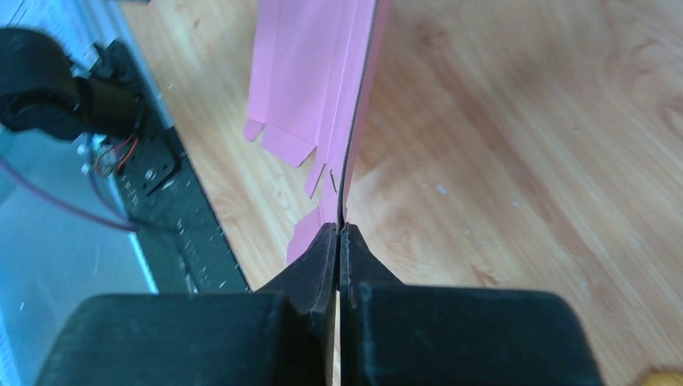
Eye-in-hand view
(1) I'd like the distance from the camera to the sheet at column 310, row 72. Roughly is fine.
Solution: 23 centimeters.
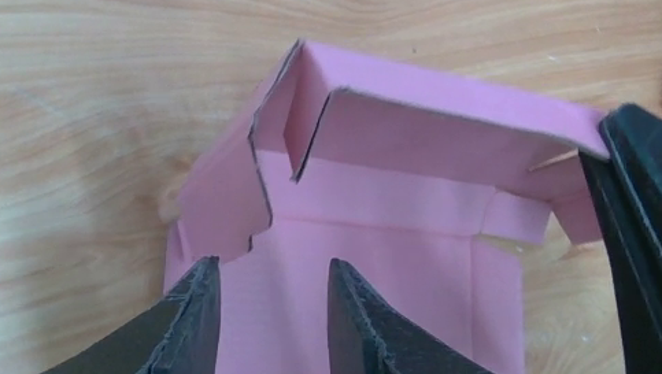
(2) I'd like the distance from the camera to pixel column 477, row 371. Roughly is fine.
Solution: 8 centimeters.
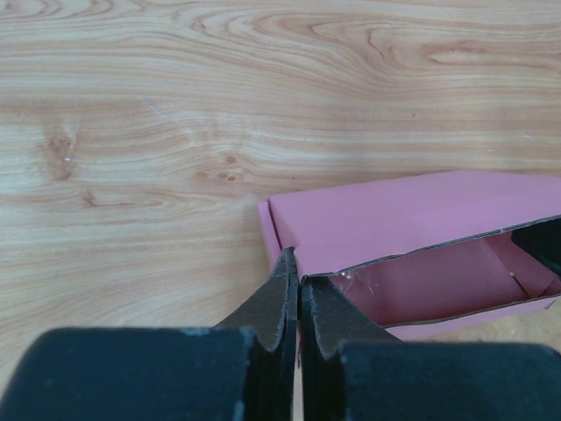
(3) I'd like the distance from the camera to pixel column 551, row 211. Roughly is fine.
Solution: 12 centimeters.
